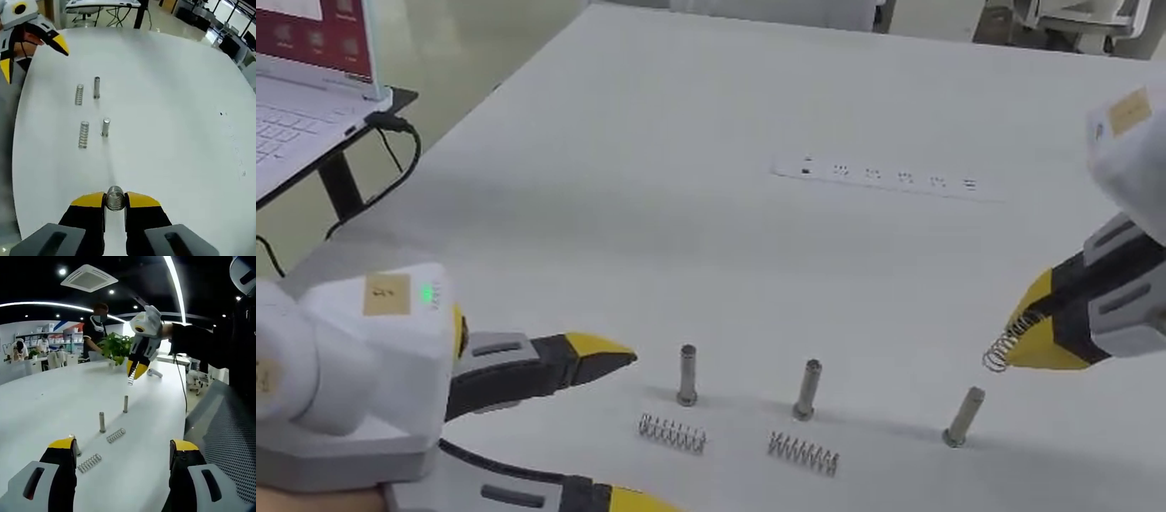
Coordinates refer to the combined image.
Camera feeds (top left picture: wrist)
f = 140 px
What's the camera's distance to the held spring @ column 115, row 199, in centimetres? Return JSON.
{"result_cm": 10.9}
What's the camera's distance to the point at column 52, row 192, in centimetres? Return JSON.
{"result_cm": 19.9}
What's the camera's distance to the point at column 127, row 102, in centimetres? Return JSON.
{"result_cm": 31.7}
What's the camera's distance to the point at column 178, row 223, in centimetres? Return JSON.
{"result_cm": 21.7}
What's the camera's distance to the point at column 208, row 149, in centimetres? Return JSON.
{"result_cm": 31.2}
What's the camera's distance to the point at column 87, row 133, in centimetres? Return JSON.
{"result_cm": 26.3}
